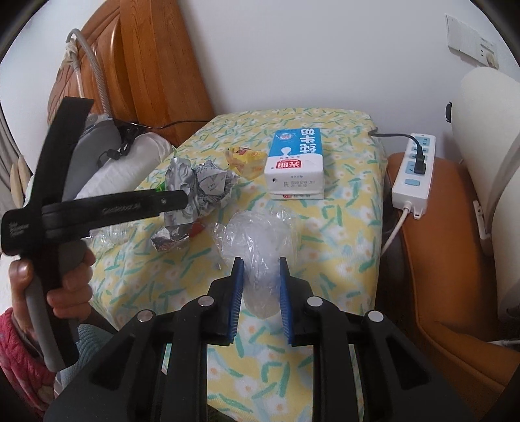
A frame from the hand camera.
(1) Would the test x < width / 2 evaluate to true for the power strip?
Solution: no
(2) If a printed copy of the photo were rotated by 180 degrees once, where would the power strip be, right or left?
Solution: left
